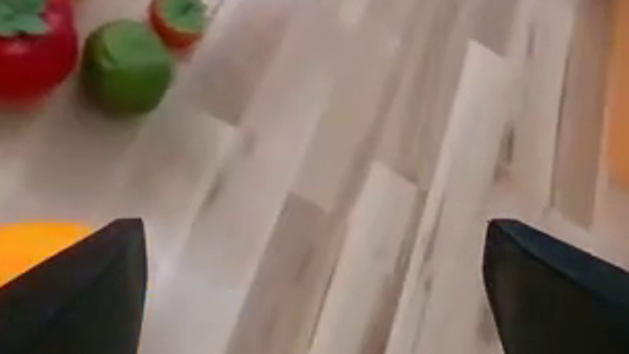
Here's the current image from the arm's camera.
Report the depth value at the tomato at <5, 32>. [centimetres]
Answer:
Along the camera's viewing axis, the tomato at <5, 32> is 28.9 cm out.
When you look at this picture and think about how far things are from the camera, which would you say is nearer, the spot at pixel <40, 230> or the spot at pixel <167, 155>?
Answer:
Of the spot at pixel <167, 155> and the spot at pixel <40, 230>, the one nearer the lens is the spot at pixel <40, 230>.
How much farther off is the spot at pixel <555, 146> than the spot at pixel <194, 277>? [centimetres]
Answer:
The distance from the camera to the spot at pixel <555, 146> exceeds that to the spot at pixel <194, 277> by 16.3 cm.
Please tell me the depth of the spot at pixel <611, 346> as seen from the camera. [centimetres]
Answer:
The depth of the spot at pixel <611, 346> is 7.9 cm.
How far from the camera would you say the spot at pixel <480, 338> is? [centimetres]
Answer:
The spot at pixel <480, 338> sits 42.9 cm from the camera.
What's the z-distance of the spot at pixel <121, 344> from the camera? [centimetres]
Answer:
Measured from the camera, the spot at pixel <121, 344> is 9.1 cm away.
